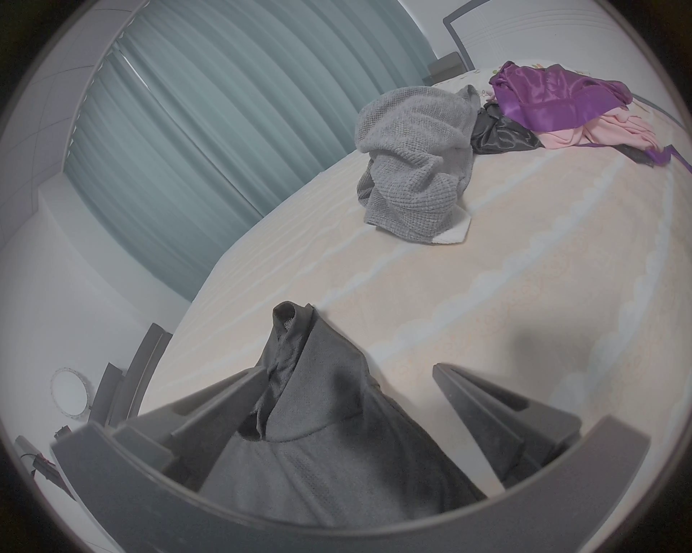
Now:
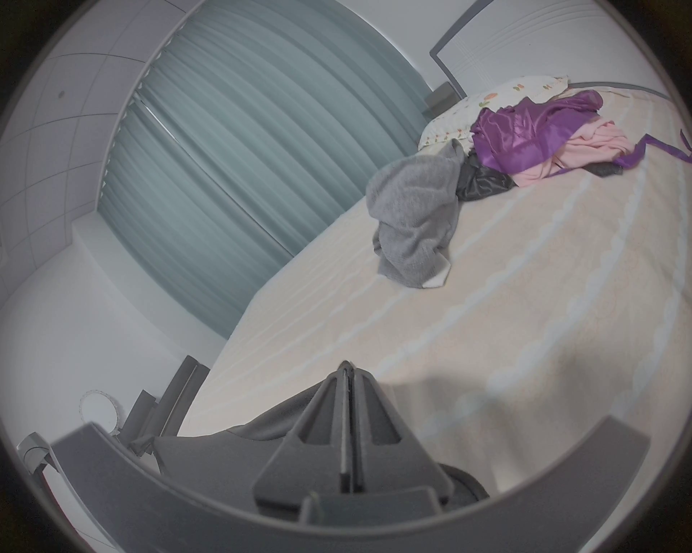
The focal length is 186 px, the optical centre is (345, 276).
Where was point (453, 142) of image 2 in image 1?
[469, 88]
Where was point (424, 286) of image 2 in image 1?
[435, 241]
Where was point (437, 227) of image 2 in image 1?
[450, 171]
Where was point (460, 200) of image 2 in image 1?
[474, 150]
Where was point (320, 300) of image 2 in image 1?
[286, 259]
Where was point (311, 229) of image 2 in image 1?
[287, 187]
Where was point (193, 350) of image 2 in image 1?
[159, 318]
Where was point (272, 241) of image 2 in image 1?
[243, 198]
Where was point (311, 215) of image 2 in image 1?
[287, 172]
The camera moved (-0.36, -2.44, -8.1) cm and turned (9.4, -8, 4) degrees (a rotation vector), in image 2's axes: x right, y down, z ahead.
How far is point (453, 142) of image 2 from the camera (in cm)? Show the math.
In image 1: (469, 88)
Lens distortion: too large to triangulate
Depth by eye ~ 28.0 cm
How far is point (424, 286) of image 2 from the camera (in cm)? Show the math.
In image 1: (435, 241)
Lens distortion: small
Without the rotation = (435, 241) rotated by (-9.4, 8, -4) degrees = (465, 263)
Disparity in x = 465 - 424 = 41 px
Pixels from centre = 465 - 345 = 120 px
Depth = (focal length * move right - pixels from centre * move ahead) / disparity = (186 * (-0.36) - 120 * (-8.1)) / 41 = (-66.96 - (-972)) / 41 = 905.04 / 41 = 22.1 cm
